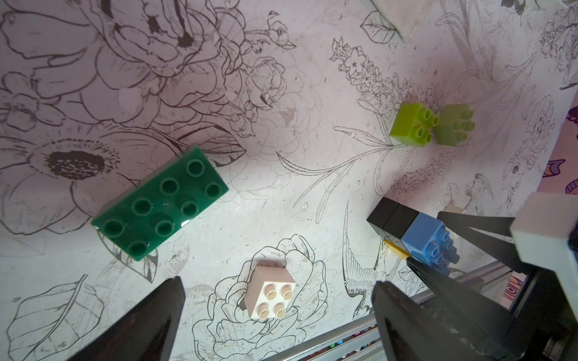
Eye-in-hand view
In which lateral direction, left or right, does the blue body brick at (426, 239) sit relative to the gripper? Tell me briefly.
Pretty sure it's right.

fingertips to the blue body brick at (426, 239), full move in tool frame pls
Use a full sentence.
It's 12.7 centimetres to the right, 3.7 centimetres down and 7.2 centimetres forward in the gripper's frame.

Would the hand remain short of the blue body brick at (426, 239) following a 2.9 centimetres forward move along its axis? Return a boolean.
True

